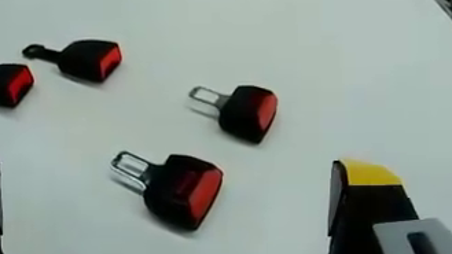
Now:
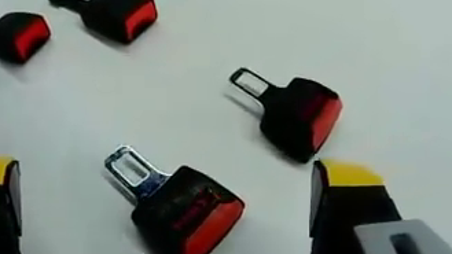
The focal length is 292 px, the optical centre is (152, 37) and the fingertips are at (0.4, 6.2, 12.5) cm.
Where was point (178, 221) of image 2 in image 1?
[179, 189]
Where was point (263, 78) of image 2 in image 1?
[214, 91]
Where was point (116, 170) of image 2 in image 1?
[121, 168]
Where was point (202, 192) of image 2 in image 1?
[190, 167]
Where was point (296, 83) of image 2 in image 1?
[239, 89]
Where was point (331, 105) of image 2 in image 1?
[268, 99]
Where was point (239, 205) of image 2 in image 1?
[219, 173]
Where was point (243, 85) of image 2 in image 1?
[200, 98]
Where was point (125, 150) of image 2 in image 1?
[124, 153]
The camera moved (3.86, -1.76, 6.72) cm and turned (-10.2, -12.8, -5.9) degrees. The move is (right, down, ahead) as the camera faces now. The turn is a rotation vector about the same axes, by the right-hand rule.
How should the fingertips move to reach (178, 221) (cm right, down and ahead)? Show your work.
Same point in image 1: (179, 189)
Lens distortion: too large to triangulate
Depth ~ 12.6 cm
Right of the camera ~ 1.3 cm
Down from the camera ~ 9.4 cm
Offset = (right, down, depth) - fingertips = (1.3, 9.4, 12.6) - (0.4, 6.2, 12.5) = (0.9, 3.2, 0.1) cm
Between the fingers? no
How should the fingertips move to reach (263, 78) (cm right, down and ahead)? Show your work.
Same point in image 1: (214, 91)
Lens distortion: small
Corrected for the turn = (214, 91) rotated by (10.2, 12.8, 5.9) degrees = (281, 50)
Parallax in y = 50 - 78 = -28 px
Pixels from centre = 50 - 37 = 13 px
Depth = (focal length * move down - pixels from centre * move ahead) / parallax = (292 * (-1.76) - 13 * 6.72) / (-28) = (-513.92 - 87.36) / (-28) = -601.28 / (-28) = 21.5 cm
Right of the camera ~ 8.6 cm
Down from the camera ~ 3.3 cm
Offset = (right, down, depth) - fingertips = (8.6, 3.3, 21.5) - (0.4, 6.2, 12.5) = (8.2, -2.9, 9.0) cm
Between the fingers? no
